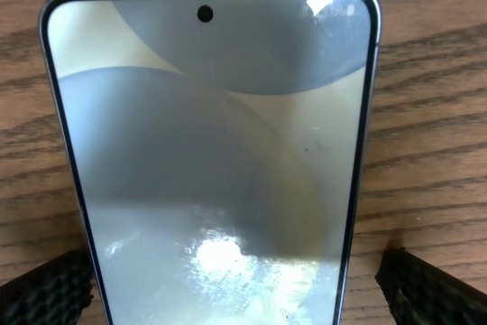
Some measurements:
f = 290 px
Depth aside, aligning with the phone at 211,89 needs a move of 4 mm left and 57 mm up.
